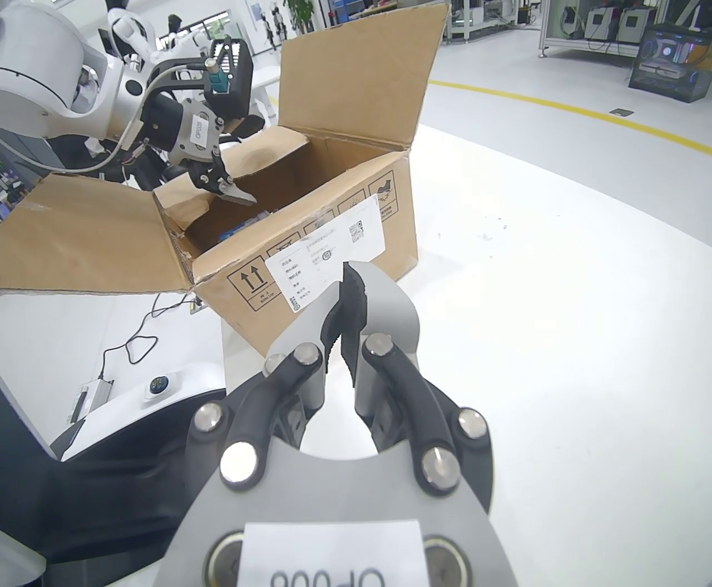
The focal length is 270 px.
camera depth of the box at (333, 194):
0.241 meters
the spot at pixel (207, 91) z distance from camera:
0.232 meters
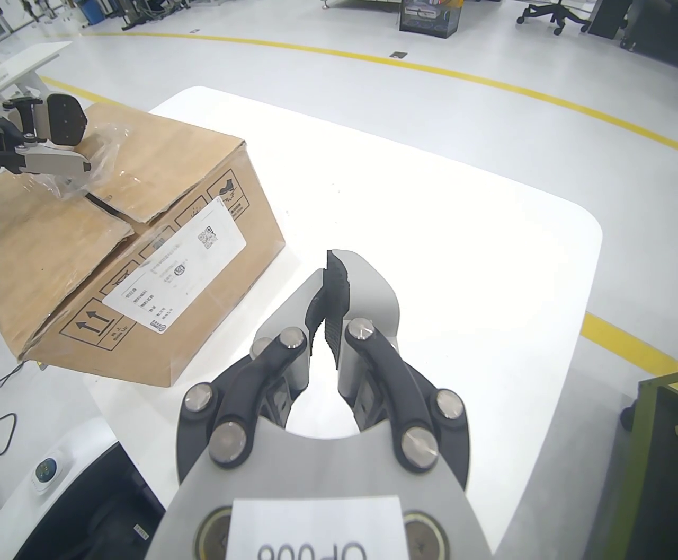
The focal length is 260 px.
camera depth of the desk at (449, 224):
0.361 meters
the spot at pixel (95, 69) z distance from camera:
2.772 meters
